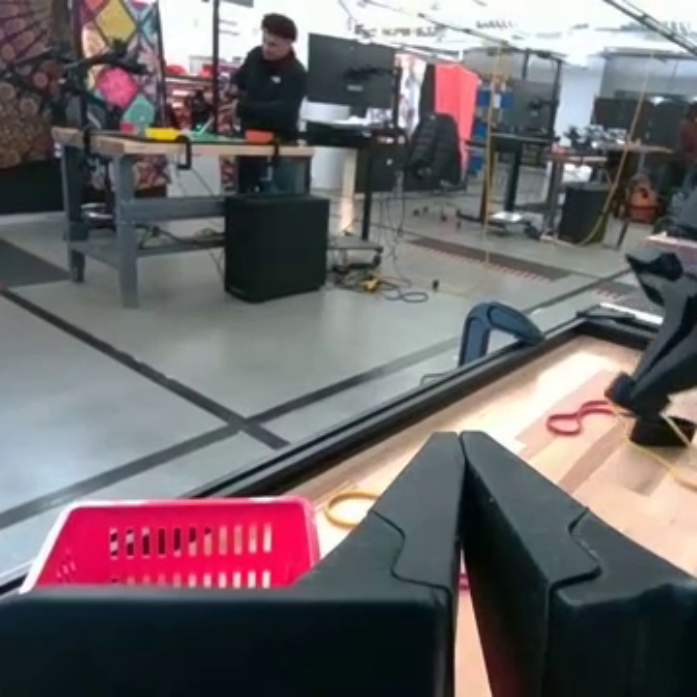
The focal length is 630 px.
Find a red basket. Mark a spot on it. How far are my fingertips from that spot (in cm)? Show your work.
Where the fingertips would meet: pixel (464, 464), depth ≈ 11.0 cm
Red basket: pixel (206, 543), depth ≈ 29.3 cm
Ahead = object depth - fingertip depth = 29.3 - 11.0 = 18.3 cm
Right of the fingertips ≈ -10.4 cm
Down from the fingertips ≈ 6.9 cm
Total distance = √(ahead² + right² + down²) = √(18.3² + (-10.4)² + 6.9²) = 22.2 cm
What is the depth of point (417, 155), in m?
4.705
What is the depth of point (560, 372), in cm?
66.2
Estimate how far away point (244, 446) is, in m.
2.179
